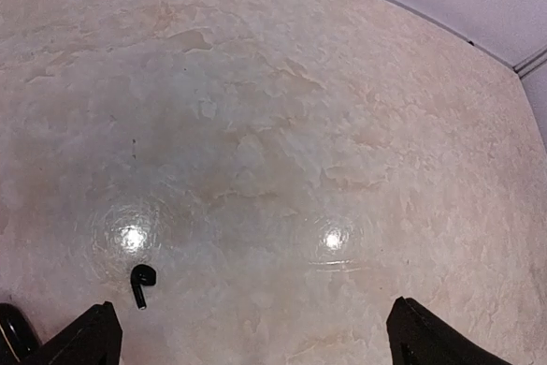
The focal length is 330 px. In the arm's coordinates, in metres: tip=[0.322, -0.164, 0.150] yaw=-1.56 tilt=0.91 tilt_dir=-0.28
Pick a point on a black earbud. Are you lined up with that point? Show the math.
Black earbud: pixel (142, 274)
Going straight down, the gripper lands at: (183, 306)
Offset right in the picture ≈ -0.031 m
Offset up in the picture ≈ 0.021 m
Picture right, in the arm's axes = (cos(yaw), sin(yaw)) = (cos(-1.56), sin(-1.56)) = (0.011, -1.000)
Picture up, in the arm's axes = (-sin(yaw), cos(yaw)) = (1.000, 0.011)
Move = offset right * picture right + offset up * picture up = -0.031 * (0.011, -1.000) + 0.021 * (1.000, 0.011) = (0.021, 0.031) m
New position = tip + move = (0.322, -0.164) + (0.021, 0.031) = (0.343, -0.133) m
Distance to move = sqrt(0.021^2 + 0.031^2) = 0.037 m
Lined up (within 0.02 m)? 0.037 >= 0.02, so no
